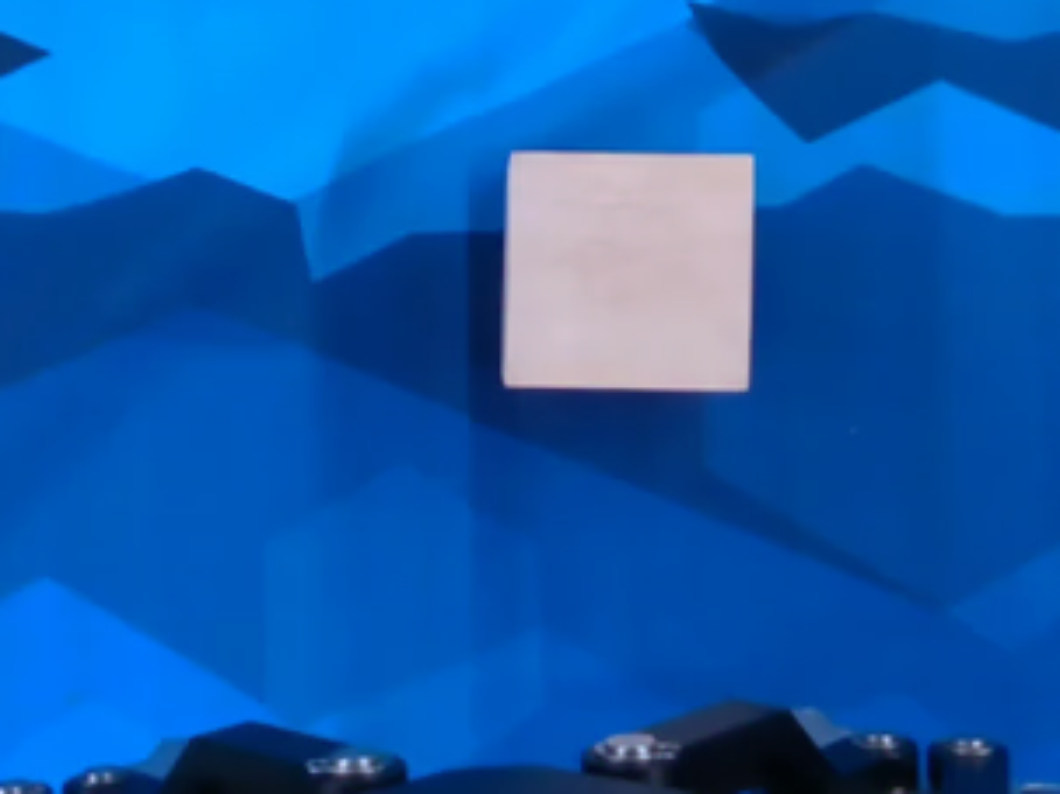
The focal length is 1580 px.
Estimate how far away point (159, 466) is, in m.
0.445
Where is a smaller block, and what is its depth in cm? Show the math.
Location: (624, 222)
Opposite edges: (505, 272), (750, 272)
Size in the image = 750 - 505 = 245 px
Physical size ≈ 6.1 cm
Depth = focal length × physical size / size in the image = 1580 × 6.1 / 245 = 39.3 cm
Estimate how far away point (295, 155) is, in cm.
44.3
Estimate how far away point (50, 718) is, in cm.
44.6
